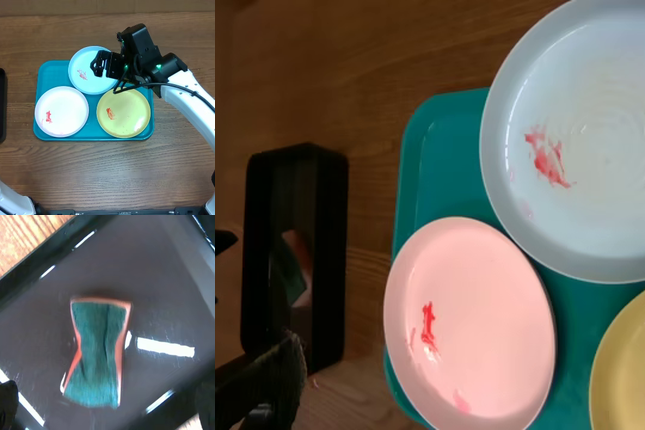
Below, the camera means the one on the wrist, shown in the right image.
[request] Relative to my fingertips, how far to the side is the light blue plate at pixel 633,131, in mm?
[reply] From here, 95 millimeters to the right.
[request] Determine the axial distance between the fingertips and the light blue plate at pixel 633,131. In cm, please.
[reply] About 18.2 centimeters along the axis.
